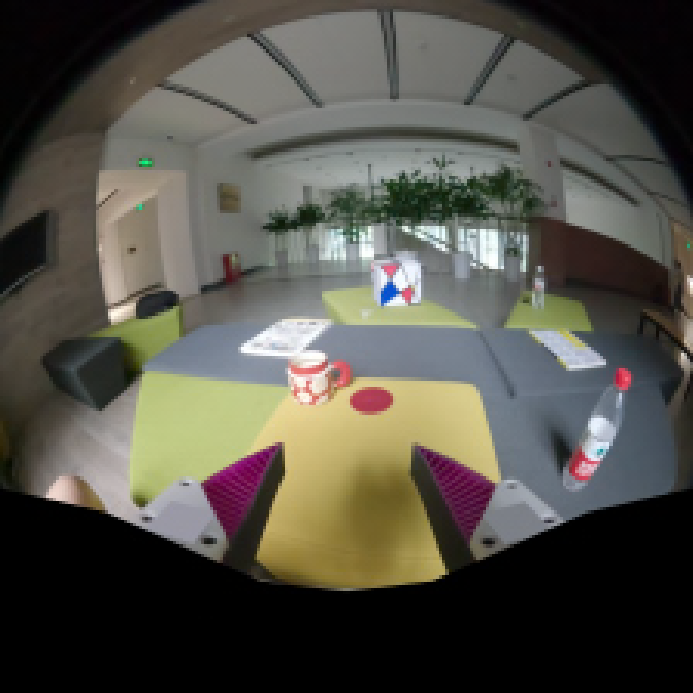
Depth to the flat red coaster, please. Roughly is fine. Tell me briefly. The distance from the camera to the flat red coaster is 2 feet.
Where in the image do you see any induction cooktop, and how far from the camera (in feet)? I can't find the induction cooktop in this picture.
